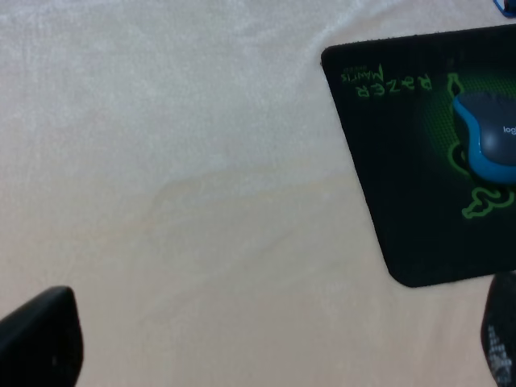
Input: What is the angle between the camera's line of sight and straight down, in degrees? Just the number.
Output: 30
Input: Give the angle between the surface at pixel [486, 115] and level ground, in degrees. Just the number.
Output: 20
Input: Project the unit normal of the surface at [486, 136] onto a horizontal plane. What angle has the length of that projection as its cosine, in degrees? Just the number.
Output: 64
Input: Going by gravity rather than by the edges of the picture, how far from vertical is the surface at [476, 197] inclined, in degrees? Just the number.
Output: 89
